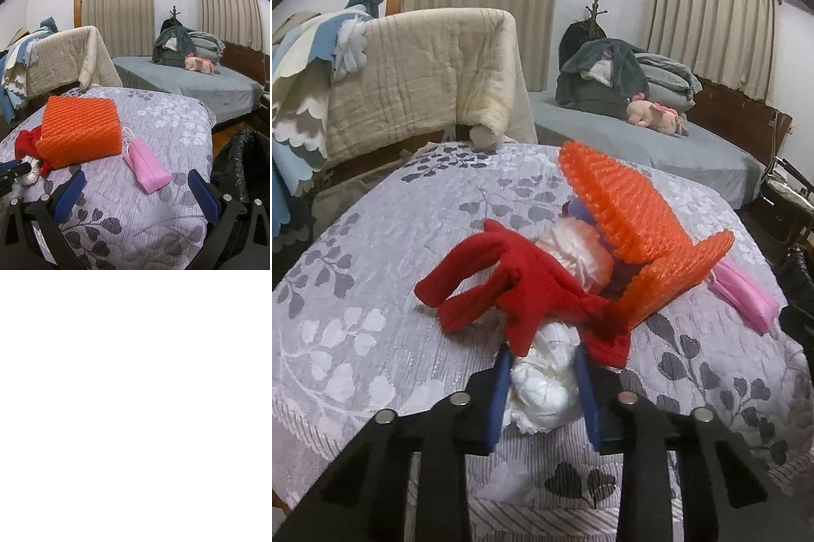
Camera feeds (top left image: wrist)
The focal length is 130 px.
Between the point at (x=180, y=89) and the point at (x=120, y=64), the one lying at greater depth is the point at (x=120, y=64).
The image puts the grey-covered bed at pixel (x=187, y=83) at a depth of 65.1 centimetres.
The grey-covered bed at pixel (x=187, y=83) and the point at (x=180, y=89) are 9.8 centimetres apart.
